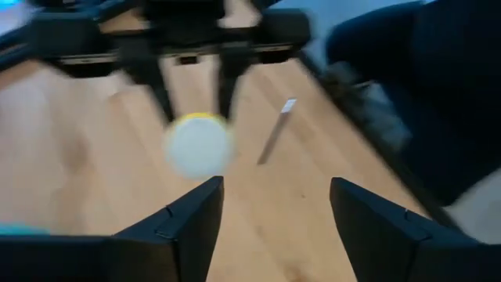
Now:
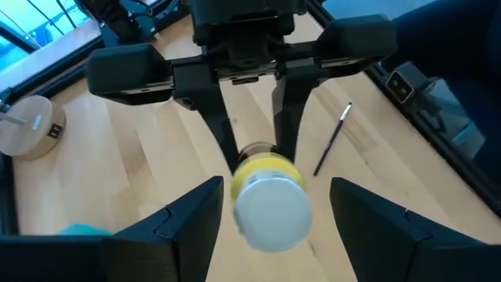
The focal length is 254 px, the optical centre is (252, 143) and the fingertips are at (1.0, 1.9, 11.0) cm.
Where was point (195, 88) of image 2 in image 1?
[137, 57]
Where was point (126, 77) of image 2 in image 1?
[67, 42]
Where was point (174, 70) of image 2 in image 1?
[115, 41]
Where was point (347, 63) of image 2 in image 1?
[276, 49]
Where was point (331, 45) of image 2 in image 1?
[262, 31]
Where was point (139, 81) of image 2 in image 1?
[80, 48]
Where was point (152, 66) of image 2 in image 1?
[92, 36]
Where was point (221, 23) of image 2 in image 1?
[161, 1]
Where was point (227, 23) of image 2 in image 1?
[167, 1]
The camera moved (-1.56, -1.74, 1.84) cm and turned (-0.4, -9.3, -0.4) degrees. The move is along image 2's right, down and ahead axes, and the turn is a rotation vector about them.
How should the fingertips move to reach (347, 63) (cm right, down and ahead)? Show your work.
In image 1: (276, 49)
Lens distortion: small
Without the rotation = (276, 49) rotated by (0.4, 9.3, 0.4) degrees = (319, 44)
Shift in x = 319 - 347 = -28 px
Pixels from centre = 319 - 252 = 67 px
Depth = (focal length * move right - pixels from centre * move ahead) / shift = (254 * (-1.56) - 67 * 1.84) / (-28) = (-396.24 - 123.28) / (-28) = -519.52 / (-28) = 18.6 cm
Right of the camera = (x - centre x) * depth / focal length = (347 - 252) * 18.6 / 254 = 7.0 cm
Down from the camera = (y - centre y) * depth / focal length = (63 - 143) * 18.6 / 254 = -5.9 cm
From the fingertips = (right, down, depth) - fingertips = (7.0, -5.9, 18.6) - (1.0, 1.9, 11.0) = (6.0, -7.8, 7.6) cm
Between the fingers? no
